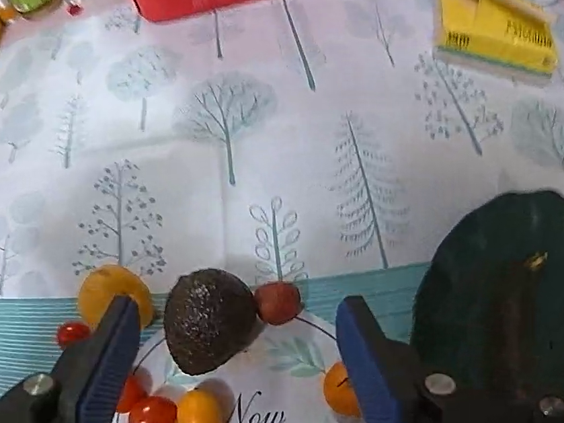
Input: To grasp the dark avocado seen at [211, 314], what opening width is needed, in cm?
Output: I'd estimate 6.1 cm.
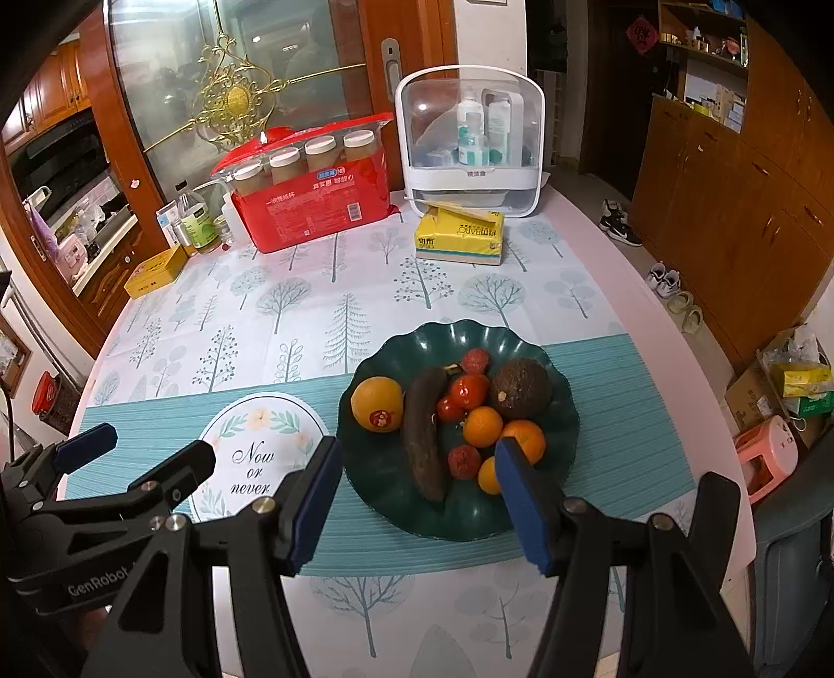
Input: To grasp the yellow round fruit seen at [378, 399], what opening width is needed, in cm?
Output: I'd estimate 4.9 cm.
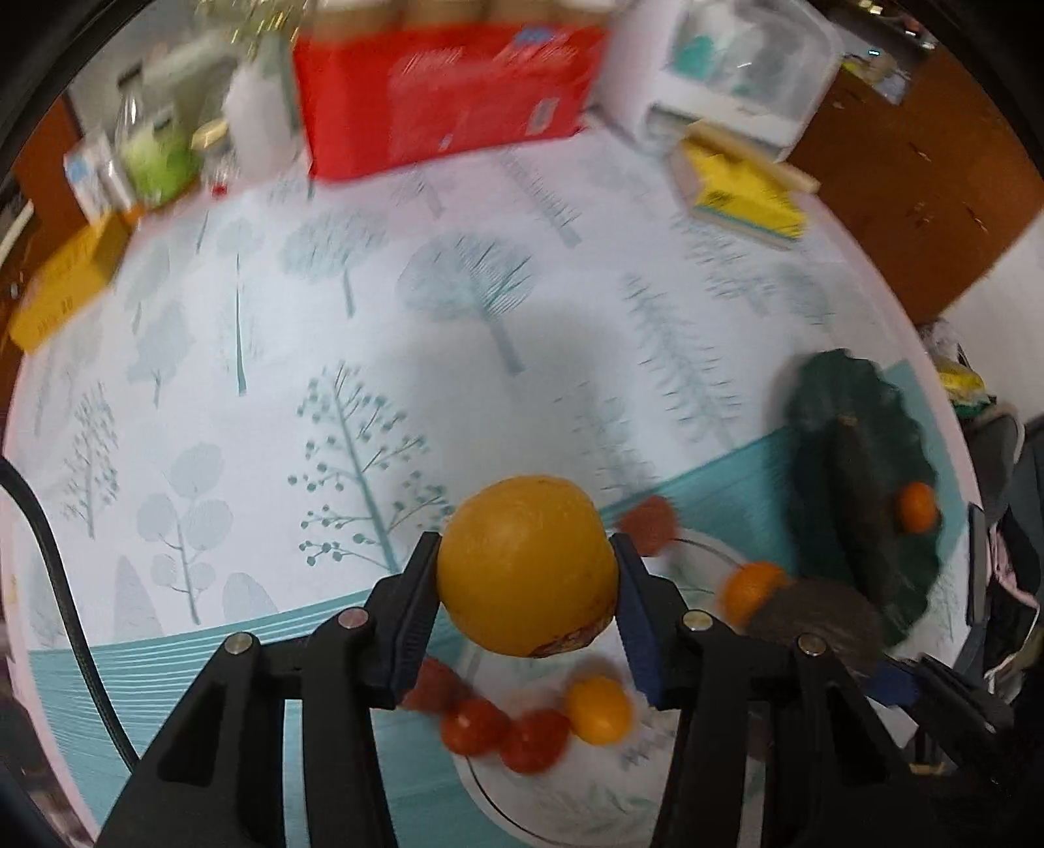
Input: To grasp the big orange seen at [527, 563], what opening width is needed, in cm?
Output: I'd estimate 4.7 cm.
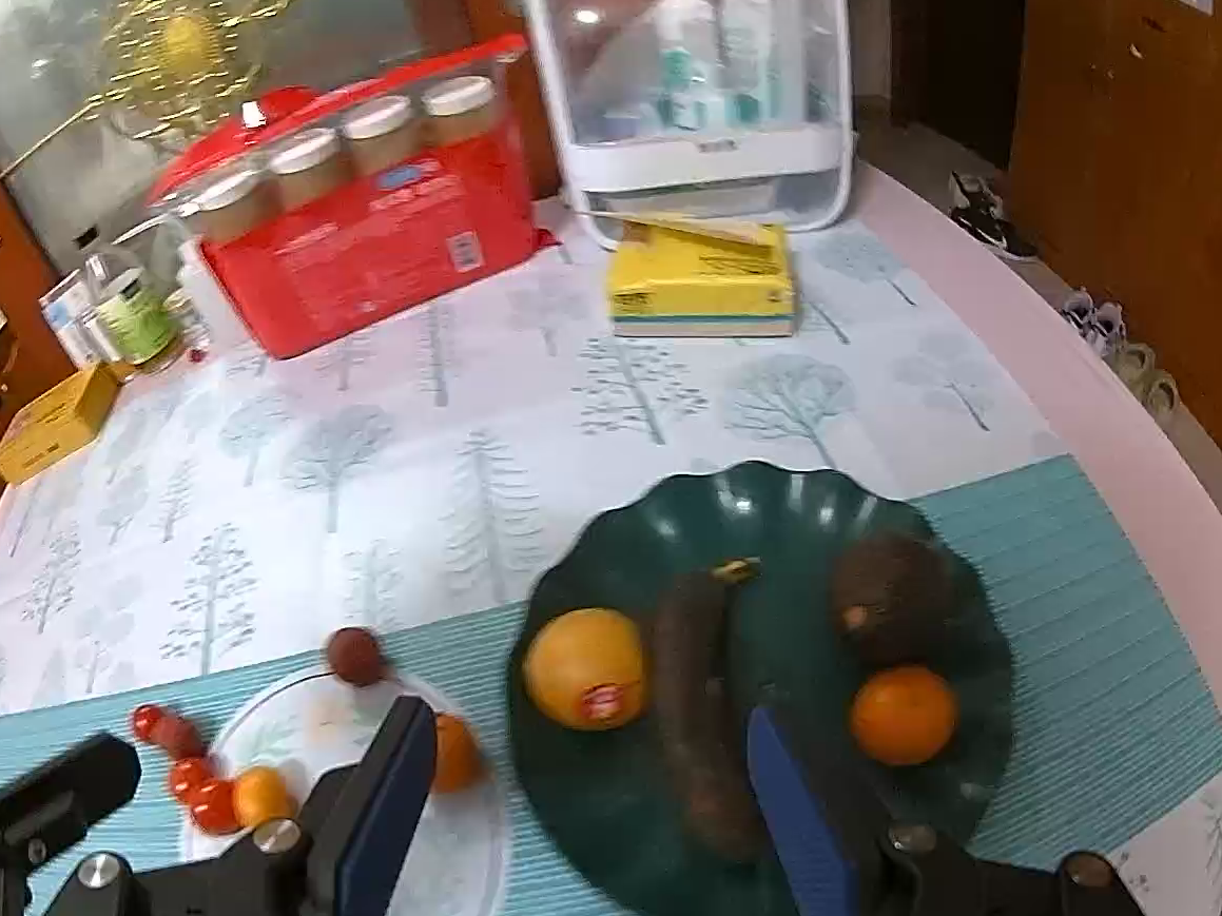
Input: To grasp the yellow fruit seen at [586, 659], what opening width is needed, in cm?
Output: I'd estimate 5.2 cm.
